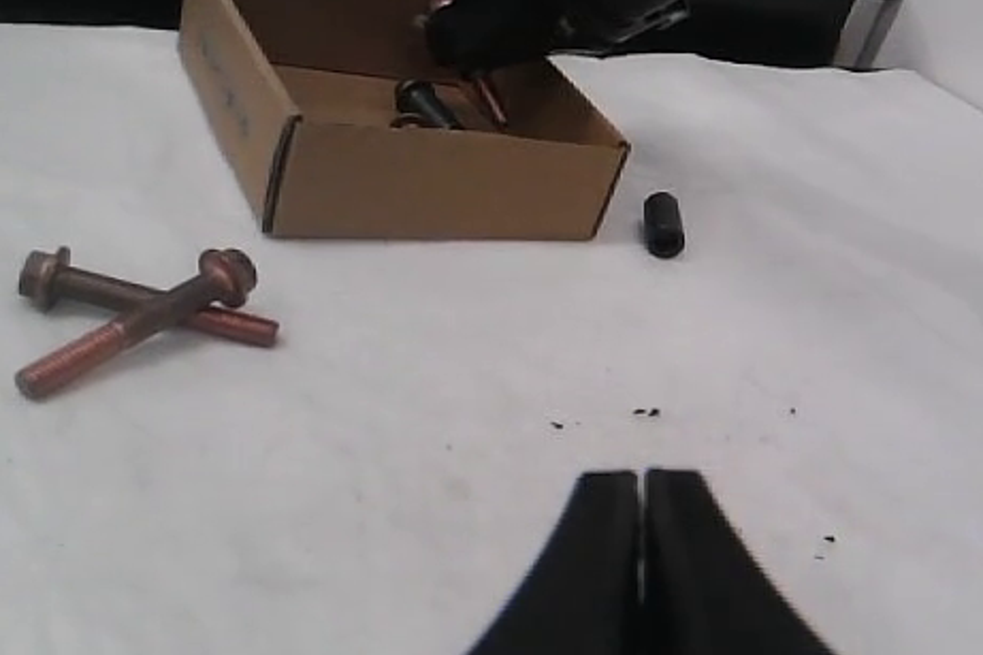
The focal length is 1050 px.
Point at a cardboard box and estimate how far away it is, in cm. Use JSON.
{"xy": [297, 54], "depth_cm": 51.4}
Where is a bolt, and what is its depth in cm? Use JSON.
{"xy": [227, 278], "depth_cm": 33.3}
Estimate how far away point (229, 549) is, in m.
0.273
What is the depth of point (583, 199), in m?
0.459
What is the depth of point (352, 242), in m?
0.411
